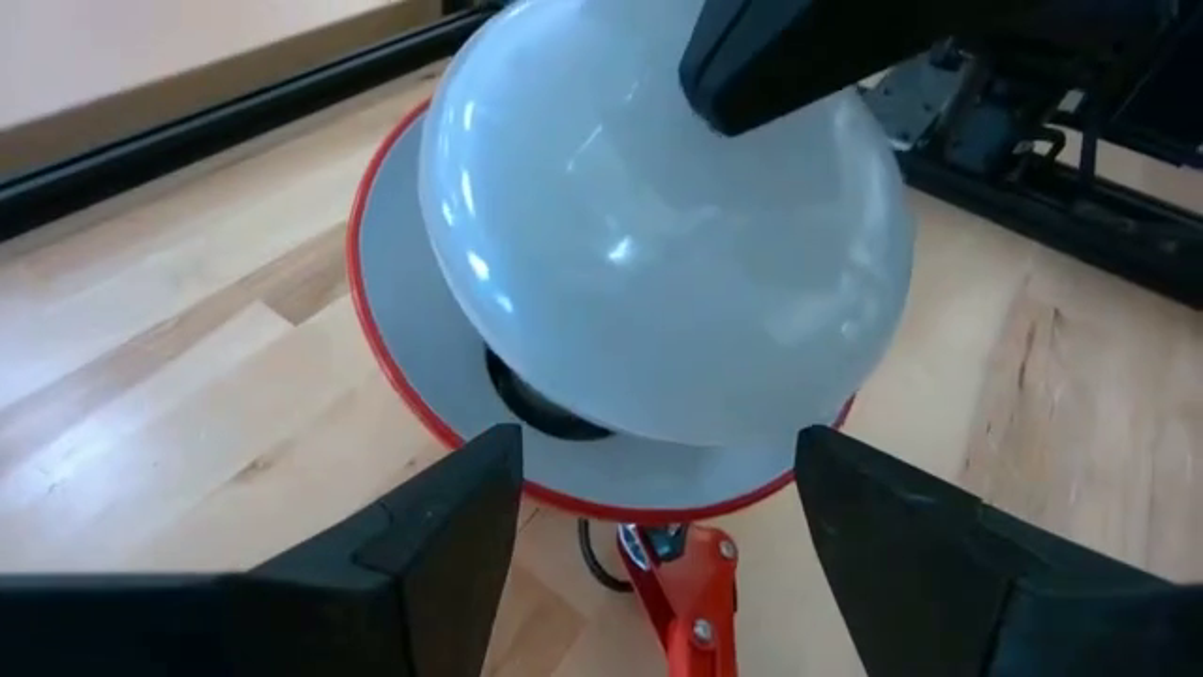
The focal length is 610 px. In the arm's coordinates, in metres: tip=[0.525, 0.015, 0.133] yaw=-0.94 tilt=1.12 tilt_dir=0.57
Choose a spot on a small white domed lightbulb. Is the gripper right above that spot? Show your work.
Small white domed lightbulb: pixel (656, 245)
Spot straight below the gripper: (663, 449)
Gap right in the image ≈ -0.007 m
Gap up in the image ≈ 0.015 m
Image right, in the arm's axes = (cos(yaw), sin(yaw)) = (cos(-0.94), sin(-0.94)) = (0.590, -0.808)
Image up, in the arm's axes = (-sin(yaw), cos(yaw)) = (0.808, 0.590)
Move = gap right × image right + gap up × image up = -0.007 × (0.590, -0.808) + 0.015 × (0.808, 0.590) = (0.008, 0.015) m
Target = tip + move = (0.525, 0.015) + (0.008, 0.015) = (0.533, 0.030) m
Distance to move = √(0.008² + 0.015²) = 0.017 m
Lined up (within 0.02 m)? 0.017 < 0.02, so yes
